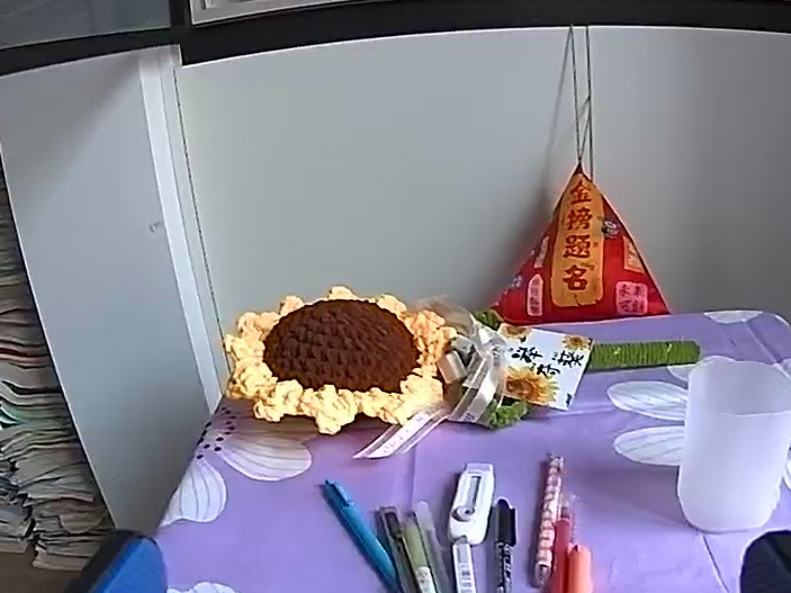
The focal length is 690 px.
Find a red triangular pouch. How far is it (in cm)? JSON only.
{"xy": [578, 263], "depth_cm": 77.2}
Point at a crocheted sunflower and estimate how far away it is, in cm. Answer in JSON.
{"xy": [336, 353], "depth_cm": 55.0}
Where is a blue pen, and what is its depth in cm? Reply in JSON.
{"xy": [361, 531], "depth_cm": 44.3}
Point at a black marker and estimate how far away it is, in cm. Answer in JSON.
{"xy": [503, 560], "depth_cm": 41.3}
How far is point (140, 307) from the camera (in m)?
0.839
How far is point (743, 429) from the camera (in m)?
0.388
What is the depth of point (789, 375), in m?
0.595
